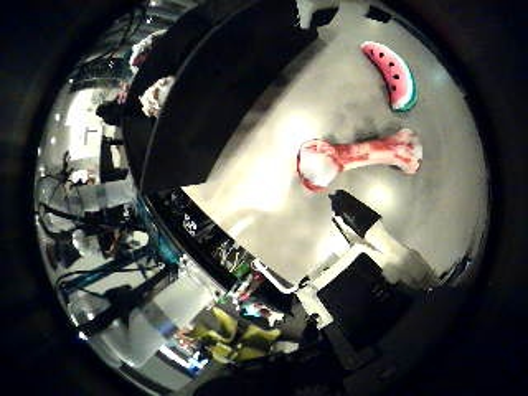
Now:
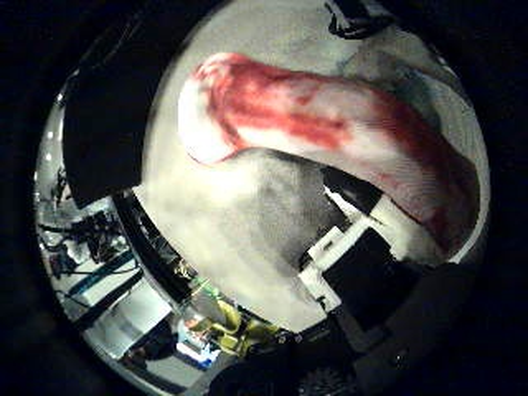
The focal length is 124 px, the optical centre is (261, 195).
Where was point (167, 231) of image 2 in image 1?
[235, 223]
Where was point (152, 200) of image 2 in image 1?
[224, 196]
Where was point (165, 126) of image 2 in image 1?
[267, 144]
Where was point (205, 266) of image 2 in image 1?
[273, 248]
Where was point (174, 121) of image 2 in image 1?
[278, 144]
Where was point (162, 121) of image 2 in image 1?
[262, 139]
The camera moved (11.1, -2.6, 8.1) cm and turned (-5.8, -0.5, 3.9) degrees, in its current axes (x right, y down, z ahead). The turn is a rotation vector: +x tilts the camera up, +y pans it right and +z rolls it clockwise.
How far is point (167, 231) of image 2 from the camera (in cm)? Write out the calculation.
Same point in image 1: (235, 223)
Lens distortion: too large to triangulate
Estimated depth: about 17.4 cm
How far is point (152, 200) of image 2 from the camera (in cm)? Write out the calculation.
Same point in image 1: (224, 196)
Lens distortion: too large to triangulate
Estimated depth: about 16.7 cm
